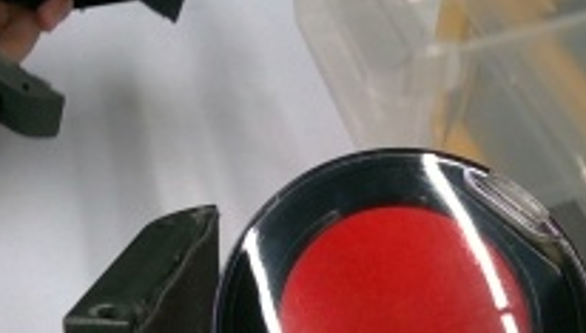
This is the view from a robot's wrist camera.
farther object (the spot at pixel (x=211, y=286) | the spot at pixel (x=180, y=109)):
the spot at pixel (x=180, y=109)
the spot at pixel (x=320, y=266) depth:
3 in
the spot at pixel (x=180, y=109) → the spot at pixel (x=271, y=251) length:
12 in
